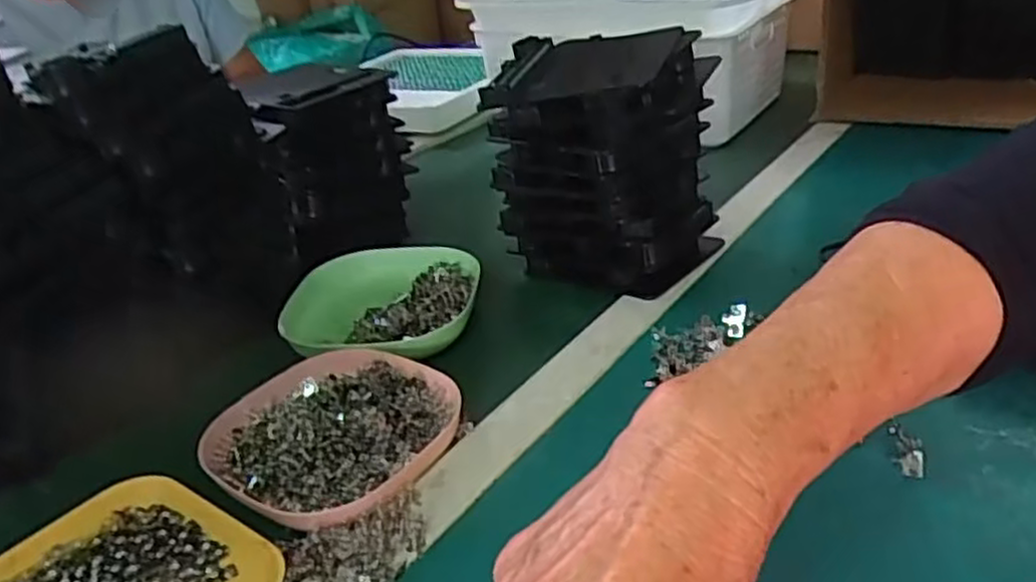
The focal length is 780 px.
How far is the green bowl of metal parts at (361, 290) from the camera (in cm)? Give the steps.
Endpoints: (282, 307), (473, 306)
Physical size ≈ 14.8 cm
Size in the image = √((473 - 282)² + (307 - 306)²) = 191 px
Distance = focal length × physical size / size in the image = 780 × 14.8 / 191 = 60.4 cm
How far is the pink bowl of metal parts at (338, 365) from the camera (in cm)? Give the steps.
Endpoints: (238, 502), (447, 374)
Physical size ≈ 14.6 cm
Size in the image = √((447 - 238)² + (502 - 374)²) = 245 px
Distance = focal length × physical size / size in the image = 780 × 14.6 / 245 = 46.5 cm
